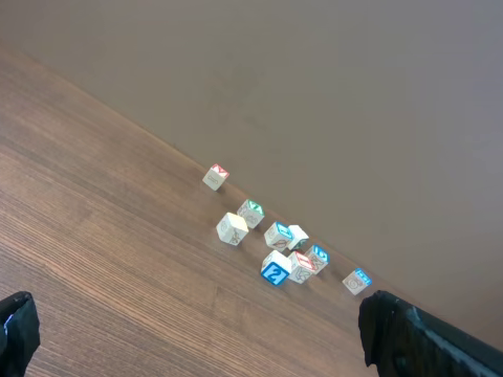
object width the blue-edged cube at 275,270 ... 4.1 centimetres
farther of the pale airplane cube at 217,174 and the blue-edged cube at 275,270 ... The pale airplane cube
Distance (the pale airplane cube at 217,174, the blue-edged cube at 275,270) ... 19.3 centimetres
